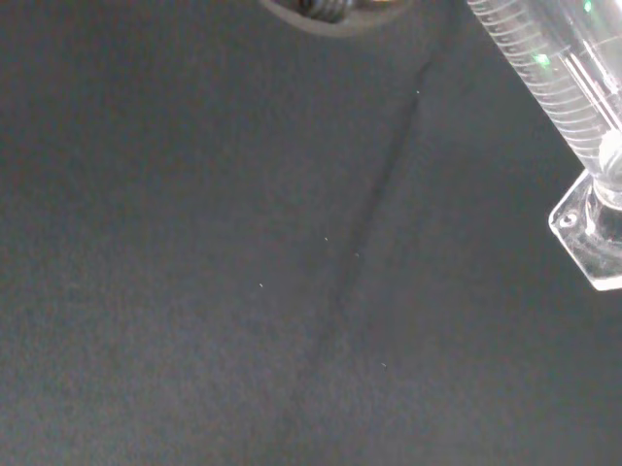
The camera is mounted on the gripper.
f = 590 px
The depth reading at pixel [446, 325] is 32.9 centimetres.
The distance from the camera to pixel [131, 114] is 26.4 centimetres.
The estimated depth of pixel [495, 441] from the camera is 34.8 centimetres.
